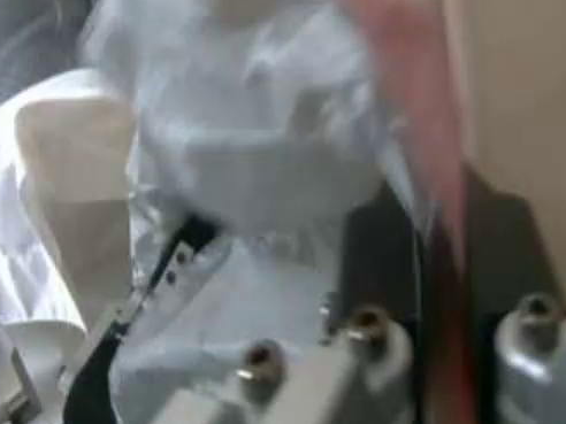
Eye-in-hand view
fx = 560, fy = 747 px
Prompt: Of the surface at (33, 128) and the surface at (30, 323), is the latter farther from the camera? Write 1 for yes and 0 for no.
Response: 1

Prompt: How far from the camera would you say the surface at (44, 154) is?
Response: ~17.2in

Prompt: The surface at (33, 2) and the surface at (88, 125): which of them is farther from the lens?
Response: the surface at (33, 2)

